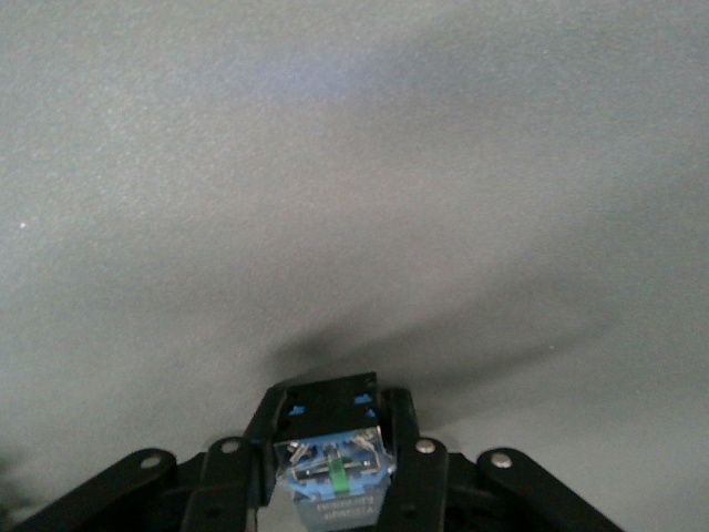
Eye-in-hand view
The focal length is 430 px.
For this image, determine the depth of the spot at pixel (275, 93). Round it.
About 12 cm.
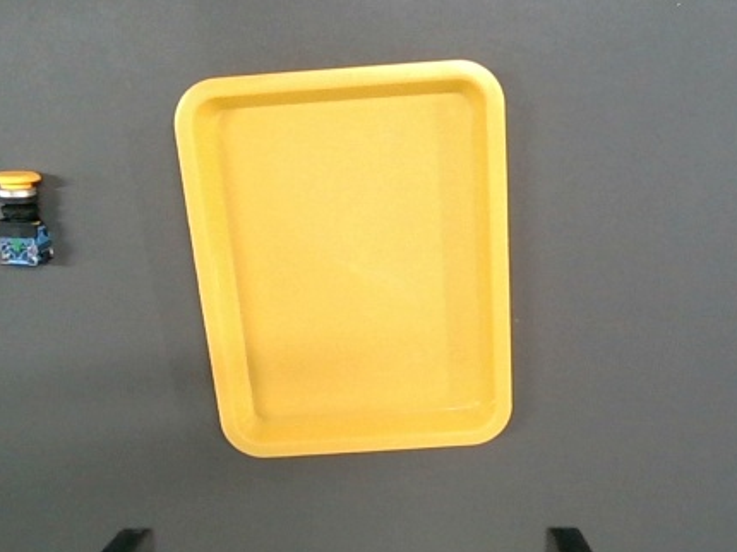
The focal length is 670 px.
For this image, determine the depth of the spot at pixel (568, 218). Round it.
About 58 cm.
